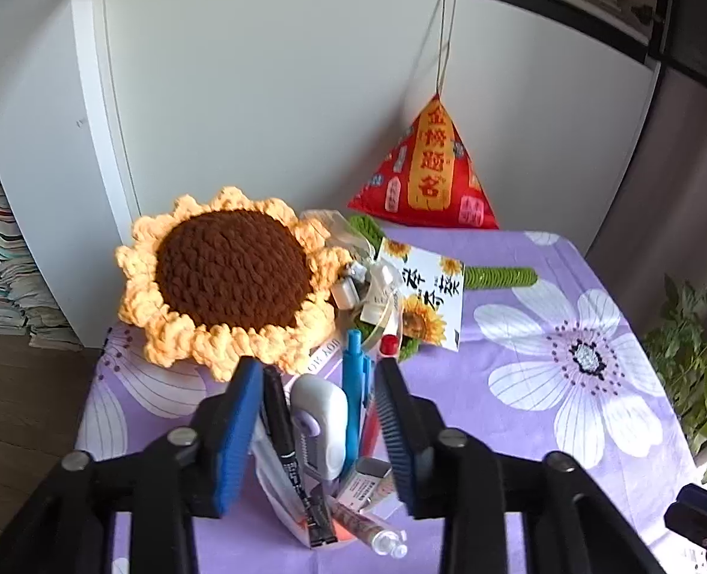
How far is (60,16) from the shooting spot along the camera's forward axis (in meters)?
0.264

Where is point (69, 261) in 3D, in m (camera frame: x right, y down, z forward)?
(-0.540, -0.045, 0.552)

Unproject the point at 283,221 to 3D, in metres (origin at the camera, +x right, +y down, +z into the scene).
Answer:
(-0.069, -0.065, 0.358)

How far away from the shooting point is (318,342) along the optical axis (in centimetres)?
29.3

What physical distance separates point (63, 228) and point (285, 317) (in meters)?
0.522

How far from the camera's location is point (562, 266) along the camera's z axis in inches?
17.32

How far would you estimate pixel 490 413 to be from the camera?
0.928 feet

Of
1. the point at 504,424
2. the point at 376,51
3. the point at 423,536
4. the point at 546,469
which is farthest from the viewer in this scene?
the point at 376,51

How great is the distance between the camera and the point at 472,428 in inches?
10.72

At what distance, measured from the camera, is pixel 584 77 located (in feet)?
1.678

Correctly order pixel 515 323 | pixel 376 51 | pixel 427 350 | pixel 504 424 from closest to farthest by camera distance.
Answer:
pixel 504 424 → pixel 427 350 → pixel 515 323 → pixel 376 51

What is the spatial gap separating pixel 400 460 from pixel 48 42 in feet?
1.955

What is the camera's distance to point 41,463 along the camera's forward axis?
0.557 m

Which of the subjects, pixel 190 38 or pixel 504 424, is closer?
pixel 504 424

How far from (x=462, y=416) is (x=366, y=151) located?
1.477 ft

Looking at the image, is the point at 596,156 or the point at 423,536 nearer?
the point at 423,536

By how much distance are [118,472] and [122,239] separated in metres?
0.607

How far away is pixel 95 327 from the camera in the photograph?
692 mm

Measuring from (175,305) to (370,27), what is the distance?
45.5 centimetres

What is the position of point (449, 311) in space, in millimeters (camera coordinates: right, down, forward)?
(87, 22, 328)

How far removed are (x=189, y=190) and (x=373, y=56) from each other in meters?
0.376

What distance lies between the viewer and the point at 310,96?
1.634ft

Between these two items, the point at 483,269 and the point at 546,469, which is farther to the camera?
the point at 483,269
